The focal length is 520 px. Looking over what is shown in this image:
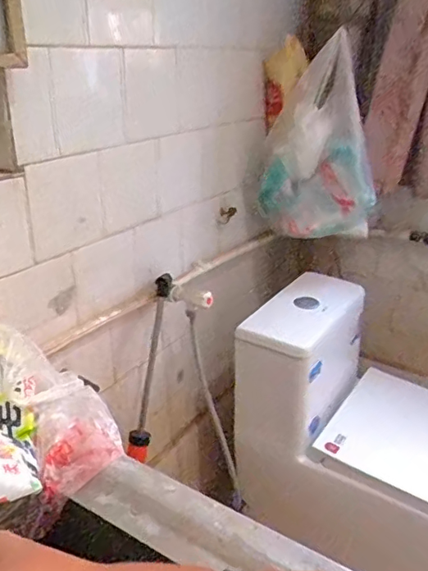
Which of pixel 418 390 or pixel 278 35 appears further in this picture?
pixel 418 390

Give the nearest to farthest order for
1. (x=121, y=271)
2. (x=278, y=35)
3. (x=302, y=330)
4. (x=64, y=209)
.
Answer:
(x=64, y=209) → (x=121, y=271) → (x=278, y=35) → (x=302, y=330)

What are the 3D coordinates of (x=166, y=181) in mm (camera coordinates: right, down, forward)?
(-91, -196, 987)

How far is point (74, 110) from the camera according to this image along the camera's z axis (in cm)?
77.4

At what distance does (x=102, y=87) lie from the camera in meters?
0.800

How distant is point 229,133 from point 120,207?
0.336 meters

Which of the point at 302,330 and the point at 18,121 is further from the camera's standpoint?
the point at 302,330

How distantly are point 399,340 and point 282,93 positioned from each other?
0.876 meters

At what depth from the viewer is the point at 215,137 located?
104.2 centimetres

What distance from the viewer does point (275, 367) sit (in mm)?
1049

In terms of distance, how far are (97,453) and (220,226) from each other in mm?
701

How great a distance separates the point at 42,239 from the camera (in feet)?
2.596

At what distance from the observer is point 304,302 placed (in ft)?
3.682

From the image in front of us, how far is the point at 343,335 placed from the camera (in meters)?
1.186

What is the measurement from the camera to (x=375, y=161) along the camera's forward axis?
1.386 meters

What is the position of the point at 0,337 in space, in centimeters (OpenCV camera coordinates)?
(-24.8, 6.0, 60.5)

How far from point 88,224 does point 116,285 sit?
0.440 ft

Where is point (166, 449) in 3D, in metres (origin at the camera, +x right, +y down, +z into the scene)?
(-0.115, 0.394, 1.243)

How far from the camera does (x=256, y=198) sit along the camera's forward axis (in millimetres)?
1174

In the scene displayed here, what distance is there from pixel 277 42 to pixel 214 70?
0.168 meters

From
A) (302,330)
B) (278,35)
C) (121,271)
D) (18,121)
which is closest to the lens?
(18,121)

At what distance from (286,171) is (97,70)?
0.461 metres

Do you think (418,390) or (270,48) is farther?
(418,390)
